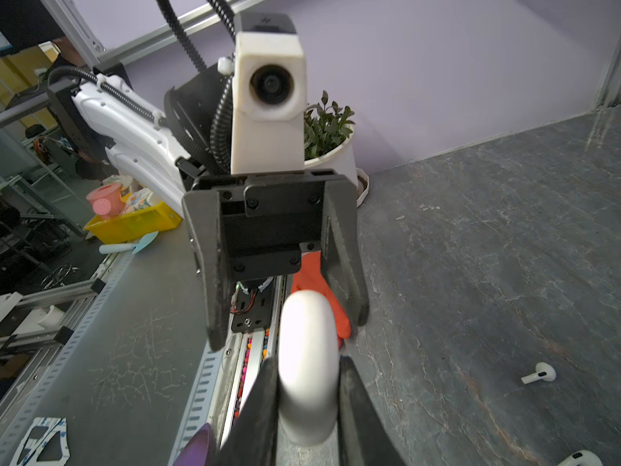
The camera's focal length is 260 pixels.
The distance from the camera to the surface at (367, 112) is 60 cm.
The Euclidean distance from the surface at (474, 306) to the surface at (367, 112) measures 44 cm.
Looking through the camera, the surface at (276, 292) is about 48 cm away.
